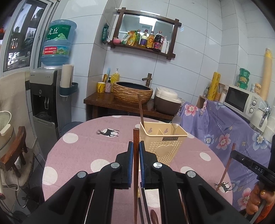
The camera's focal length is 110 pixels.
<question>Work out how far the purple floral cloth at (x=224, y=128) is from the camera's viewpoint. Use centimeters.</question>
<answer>74.6 centimeters</answer>
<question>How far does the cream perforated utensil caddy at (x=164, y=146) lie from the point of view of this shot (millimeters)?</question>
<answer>291 millimeters</answer>
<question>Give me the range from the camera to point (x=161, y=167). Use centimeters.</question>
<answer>7.4 centimeters</answer>
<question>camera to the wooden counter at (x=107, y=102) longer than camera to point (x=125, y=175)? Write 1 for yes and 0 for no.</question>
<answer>1</answer>
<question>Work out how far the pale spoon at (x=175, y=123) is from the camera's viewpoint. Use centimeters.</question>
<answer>34.3 centimeters</answer>
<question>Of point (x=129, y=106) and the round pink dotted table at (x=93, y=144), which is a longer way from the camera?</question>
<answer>point (x=129, y=106)</answer>
